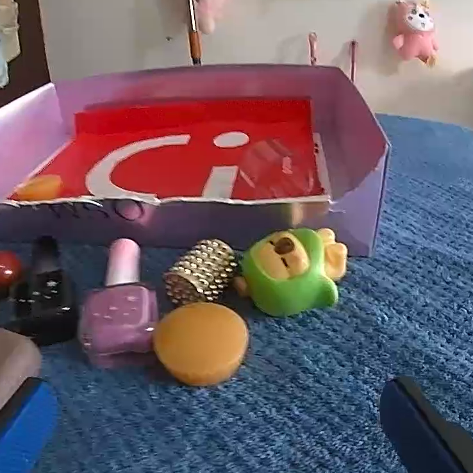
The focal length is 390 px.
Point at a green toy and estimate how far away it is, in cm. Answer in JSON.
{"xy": [292, 270], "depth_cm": 16.6}
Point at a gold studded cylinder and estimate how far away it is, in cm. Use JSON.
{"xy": [203, 272], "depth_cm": 18.0}
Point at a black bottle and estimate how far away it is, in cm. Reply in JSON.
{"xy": [43, 298], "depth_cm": 17.6}
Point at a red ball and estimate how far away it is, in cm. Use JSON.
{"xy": [4, 266], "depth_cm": 19.8}
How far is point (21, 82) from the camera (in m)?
1.23
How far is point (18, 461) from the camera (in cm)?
8.0
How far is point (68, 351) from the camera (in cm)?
17.4
